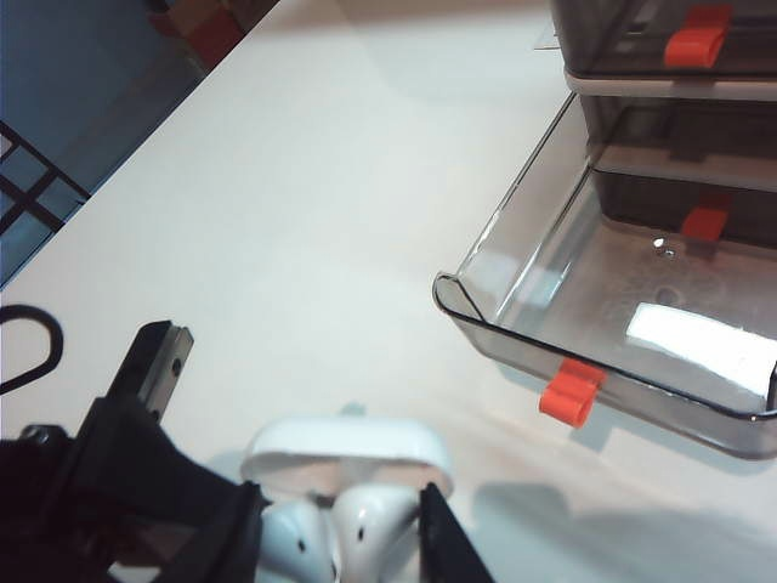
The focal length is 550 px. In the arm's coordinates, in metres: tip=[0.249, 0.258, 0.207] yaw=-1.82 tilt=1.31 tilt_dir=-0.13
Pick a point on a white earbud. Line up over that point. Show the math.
White earbud: at (364, 535)
Going straight down, the gripper lands at: (368, 523)
Error right in the image: about -0.002 m
Error up in the image: about -0.001 m
Image right, in the arm's axes = (cos(yaw), sin(yaw)) = (cos(-1.82), sin(-1.82)) = (-0.247, -0.969)
Image up, in the arm's axes = (-sin(yaw), cos(yaw)) = (0.969, -0.247)
Move = error right * image right + error up * image up = -0.002 * (-0.247, -0.969) + (-0.001) * (0.969, -0.247) = (0.000, 0.002) m
Goal = tip + move = (0.249, 0.258) + (0.000, 0.002) = (0.249, 0.260) m
Length of the move = sqrt(0.000^2 + 0.002^2) = 0.002 m
Lined up before the move (within 0.02 m)? 0.002 < 0.02, so yes
